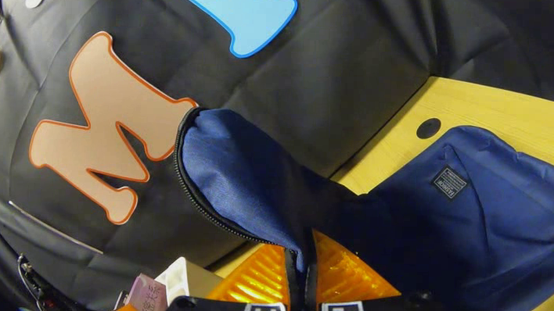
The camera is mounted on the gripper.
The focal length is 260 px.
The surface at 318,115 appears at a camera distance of 46.9 centimetres.
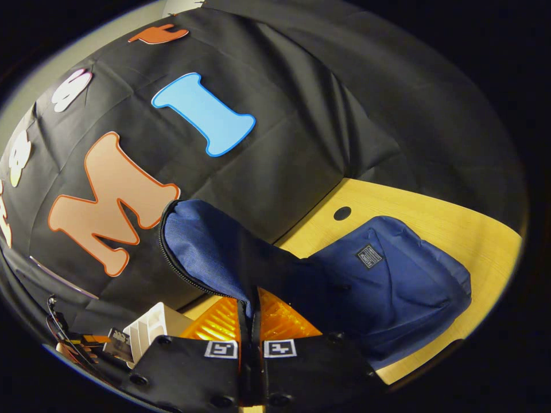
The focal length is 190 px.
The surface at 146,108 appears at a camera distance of 32.4 centimetres.
